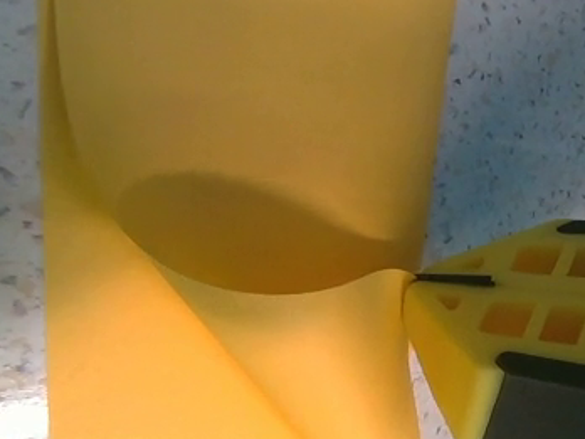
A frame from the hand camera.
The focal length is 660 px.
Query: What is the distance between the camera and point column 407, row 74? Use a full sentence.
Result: From the viewpoint of this photo, point column 407, row 74 is 6.3 in away.
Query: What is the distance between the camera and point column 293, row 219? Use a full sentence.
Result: From the viewpoint of this photo, point column 293, row 219 is 5.8 in away.
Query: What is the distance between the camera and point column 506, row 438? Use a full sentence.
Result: From the viewpoint of this photo, point column 506, row 438 is 5.2 in away.
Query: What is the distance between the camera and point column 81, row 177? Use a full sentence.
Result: From the viewpoint of this photo, point column 81, row 177 is 4.8 in away.
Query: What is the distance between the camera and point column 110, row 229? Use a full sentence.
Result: From the viewpoint of this photo, point column 110, row 229 is 5.0 in away.
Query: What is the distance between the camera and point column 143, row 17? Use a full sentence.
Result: From the viewpoint of this photo, point column 143, row 17 is 4.8 in away.
